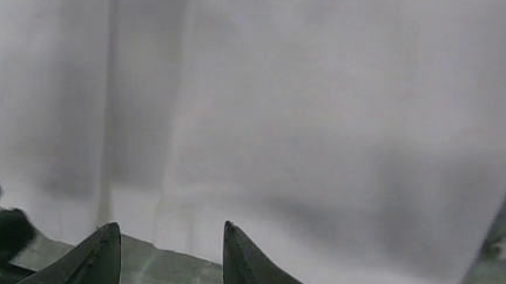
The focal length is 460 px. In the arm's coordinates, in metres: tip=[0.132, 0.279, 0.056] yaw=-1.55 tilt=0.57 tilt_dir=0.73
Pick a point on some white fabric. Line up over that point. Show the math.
White fabric: pixel (322, 76)
Going straight down, the gripper lands at: (218, 180)
Error right in the image ≈ 0.035 m
Error up in the image ≈ 0.046 m
Image right, in the arm's axes = (cos(yaw), sin(yaw)) = (cos(-1.55), sin(-1.55)) = (0.021, -1.000)
Image up, in the arm's axes = (-sin(yaw), cos(yaw)) = (1.000, 0.021)
Move = error right · image right + error up · image up = 0.035 · (0.021, -1.000) + 0.046 · (1.000, 0.021) = (0.047, -0.034) m
Target = tip + move = (0.132, 0.279) + (0.047, -0.034) = (0.179, 0.245) m
Distance to move = √(0.047² + (-0.034)²) = 0.058 m
Lined up before moving (within 0.02 m)? 0.058 ≥ 0.02, so no
